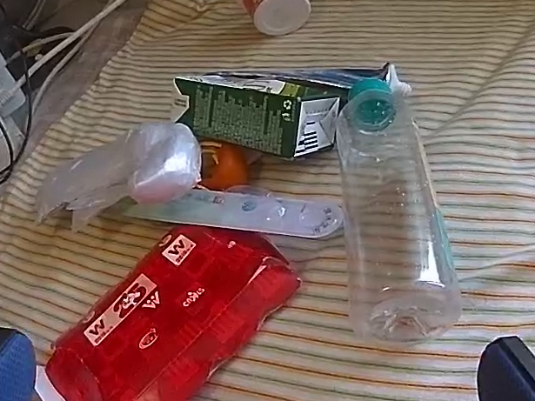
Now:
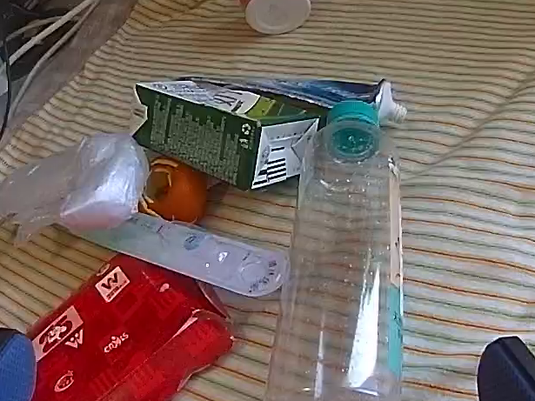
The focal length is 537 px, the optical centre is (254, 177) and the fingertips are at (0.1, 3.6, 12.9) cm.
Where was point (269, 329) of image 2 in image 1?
[328, 269]
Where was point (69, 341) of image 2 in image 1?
[145, 304]
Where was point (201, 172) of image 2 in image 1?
[245, 148]
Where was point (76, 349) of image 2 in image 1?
[154, 309]
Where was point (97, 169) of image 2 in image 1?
[158, 148]
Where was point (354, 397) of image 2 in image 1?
[427, 293]
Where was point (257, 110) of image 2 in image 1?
[289, 91]
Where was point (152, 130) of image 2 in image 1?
[195, 117]
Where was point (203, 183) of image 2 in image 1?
[246, 159]
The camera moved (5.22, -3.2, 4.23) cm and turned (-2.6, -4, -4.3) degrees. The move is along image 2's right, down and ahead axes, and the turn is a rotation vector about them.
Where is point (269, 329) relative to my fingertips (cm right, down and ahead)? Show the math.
Match in image 1: (328, 269)
Lens distortion: small
Corrected for the turn = (328, 269) rotated by (2.6, 4, 4.3) degrees = (360, 252)
Disparity in x = 360 - 269 = 91 px
Pixels from centre = 360 - 254 = 106 px
Depth = (focal length · move right - pixels from centre · move ahead) / disparity = (537 · 5.22 - 106 · 4.23) / 91 = (2803.14 - 448.38) / 91 = 2354.76 / 91 = 25.9 cm
Right of the camera ≈ 0.7 cm
Down from the camera ≈ 7.5 cm
From the fingertips = (right, down, depth) - fingertips = (0.7, 7.5, 25.9) - (0.1, 3.6, 12.9) = (0.6, 3.9, 13.0) cm
Between the fingers? no
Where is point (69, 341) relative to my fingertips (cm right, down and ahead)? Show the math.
Match in image 1: (145, 304)
Lens distortion: too large to triangulate
Depth by eye ≈ 26.6 cm
Right of the camera ≈ -9.9 cm
Down from the camera ≈ 8.8 cm
From the fingertips = (right, down, depth) - fingertips = (-9.9, 8.8, 26.6) - (0.1, 3.6, 12.9) = (-10.0, 5.2, 13.7) cm
Between the fingers? no
